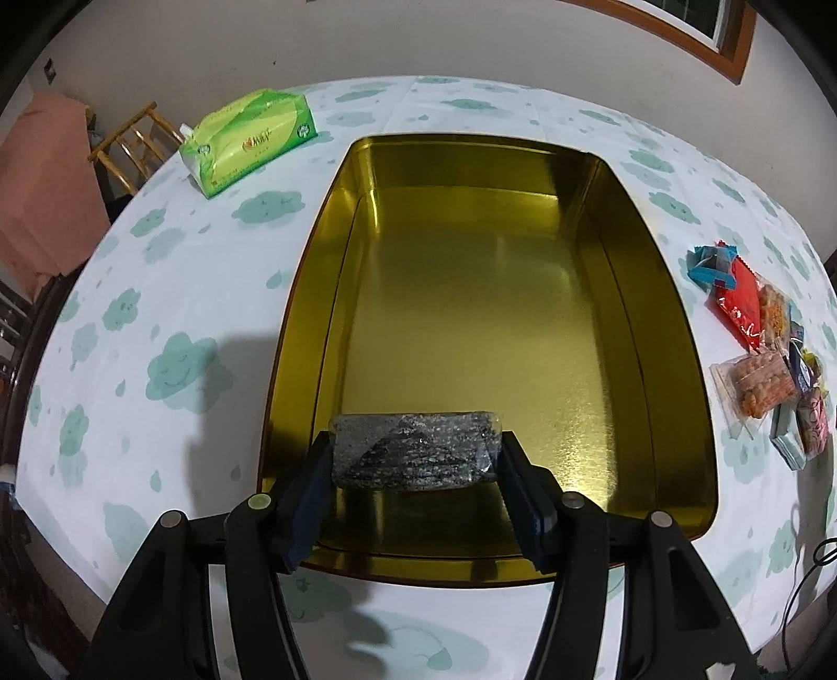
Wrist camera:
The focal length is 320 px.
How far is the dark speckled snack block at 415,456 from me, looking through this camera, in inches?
Approximately 4.1 inches.
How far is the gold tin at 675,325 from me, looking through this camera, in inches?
Approximately 4.6 inches.
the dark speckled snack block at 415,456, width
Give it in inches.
Close to 1.0 inches.
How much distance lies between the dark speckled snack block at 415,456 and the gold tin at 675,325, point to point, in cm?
13.3 centimeters or so.
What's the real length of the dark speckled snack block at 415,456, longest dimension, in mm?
That's around 56 millimeters.
